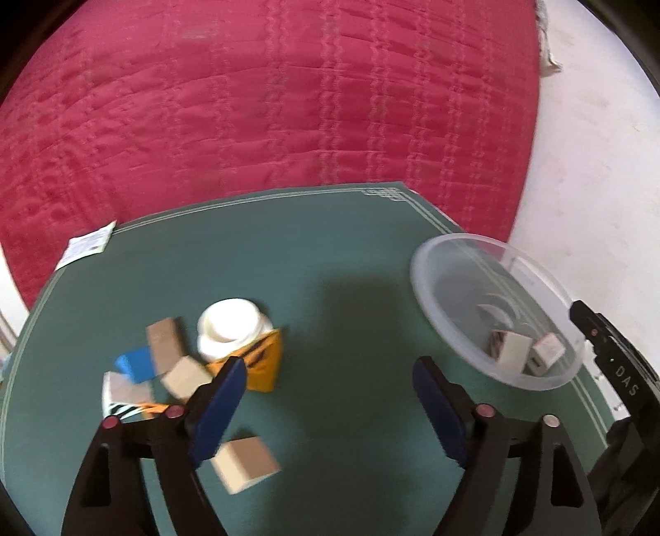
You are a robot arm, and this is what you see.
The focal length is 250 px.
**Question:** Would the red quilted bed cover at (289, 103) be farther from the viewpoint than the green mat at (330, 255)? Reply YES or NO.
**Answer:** YES

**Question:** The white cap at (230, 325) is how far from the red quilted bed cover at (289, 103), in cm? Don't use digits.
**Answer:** forty-one centimetres

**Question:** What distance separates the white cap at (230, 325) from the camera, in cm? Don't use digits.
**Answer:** nineteen centimetres

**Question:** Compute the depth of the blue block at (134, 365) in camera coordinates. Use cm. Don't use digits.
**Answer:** sixteen centimetres

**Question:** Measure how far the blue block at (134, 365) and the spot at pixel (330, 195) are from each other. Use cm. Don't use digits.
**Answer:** forty-one centimetres

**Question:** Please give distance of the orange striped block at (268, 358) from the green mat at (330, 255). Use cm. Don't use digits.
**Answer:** seventeen centimetres

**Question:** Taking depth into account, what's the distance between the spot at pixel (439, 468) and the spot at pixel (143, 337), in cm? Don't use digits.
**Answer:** twenty-nine centimetres

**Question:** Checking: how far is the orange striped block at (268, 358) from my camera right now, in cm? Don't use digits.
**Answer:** seventeen centimetres

